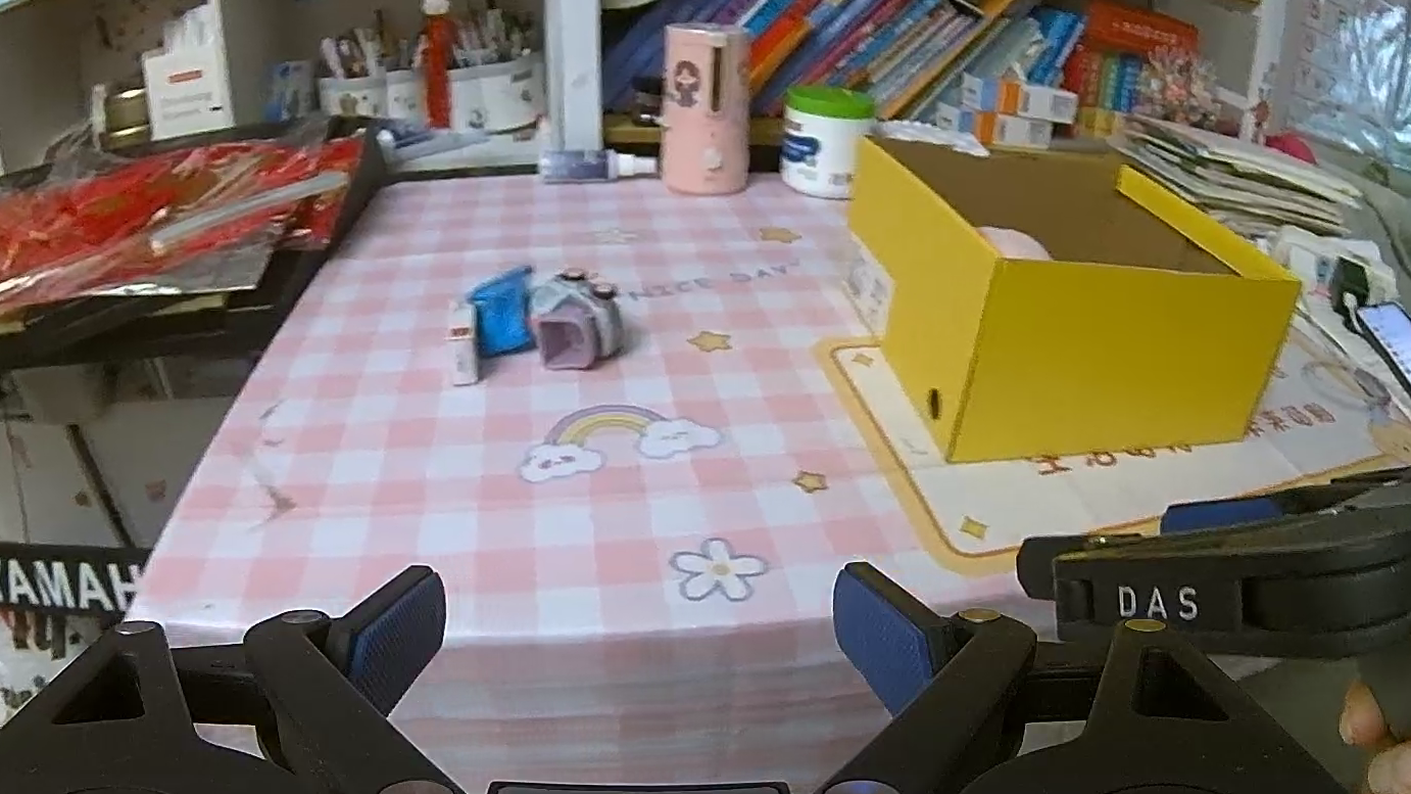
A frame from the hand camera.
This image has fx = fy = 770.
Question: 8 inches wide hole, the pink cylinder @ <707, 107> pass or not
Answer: yes

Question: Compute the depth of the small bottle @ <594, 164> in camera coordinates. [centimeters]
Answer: 76.0 centimeters

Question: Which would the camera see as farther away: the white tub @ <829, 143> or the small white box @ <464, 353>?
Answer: the white tub

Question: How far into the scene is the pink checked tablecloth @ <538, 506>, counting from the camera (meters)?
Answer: 0.362 meters

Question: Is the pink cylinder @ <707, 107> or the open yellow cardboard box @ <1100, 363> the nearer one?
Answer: the open yellow cardboard box

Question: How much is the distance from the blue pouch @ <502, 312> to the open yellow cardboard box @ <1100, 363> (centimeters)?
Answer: 35.4 centimeters

